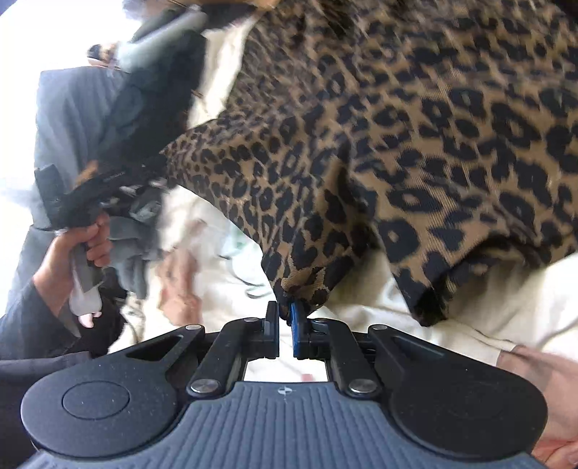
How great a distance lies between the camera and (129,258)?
1.584 ft

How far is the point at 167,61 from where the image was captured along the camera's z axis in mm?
449

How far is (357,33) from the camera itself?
18.8 cm

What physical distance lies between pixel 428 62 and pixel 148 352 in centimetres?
22.8

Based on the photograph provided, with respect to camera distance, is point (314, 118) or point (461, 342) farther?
point (314, 118)

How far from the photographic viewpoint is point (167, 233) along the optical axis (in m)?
0.45

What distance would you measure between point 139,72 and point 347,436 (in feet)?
2.29

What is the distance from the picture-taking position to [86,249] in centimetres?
26.0

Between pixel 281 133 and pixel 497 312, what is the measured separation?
22.3cm

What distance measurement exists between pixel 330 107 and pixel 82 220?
0.30 m

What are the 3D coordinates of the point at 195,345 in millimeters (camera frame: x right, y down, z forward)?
(-31, 32, 78)

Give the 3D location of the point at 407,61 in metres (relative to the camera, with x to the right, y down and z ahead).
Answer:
(0.088, -0.138, 0.150)

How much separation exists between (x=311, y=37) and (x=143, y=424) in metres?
0.30

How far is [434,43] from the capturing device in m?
0.13

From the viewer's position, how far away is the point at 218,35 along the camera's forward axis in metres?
0.42

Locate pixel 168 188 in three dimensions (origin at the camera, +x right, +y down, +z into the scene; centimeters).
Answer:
(-23.5, -11.0, 47.0)

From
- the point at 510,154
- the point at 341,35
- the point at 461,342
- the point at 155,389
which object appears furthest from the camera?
the point at 341,35

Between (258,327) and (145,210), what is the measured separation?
476 mm

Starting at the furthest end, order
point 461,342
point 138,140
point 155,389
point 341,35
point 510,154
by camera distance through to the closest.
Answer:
point 138,140
point 341,35
point 461,342
point 510,154
point 155,389

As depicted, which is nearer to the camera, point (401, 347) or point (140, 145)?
point (401, 347)

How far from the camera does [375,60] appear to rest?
6.80 inches

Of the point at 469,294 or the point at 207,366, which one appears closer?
the point at 207,366

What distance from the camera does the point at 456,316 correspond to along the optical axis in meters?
0.13
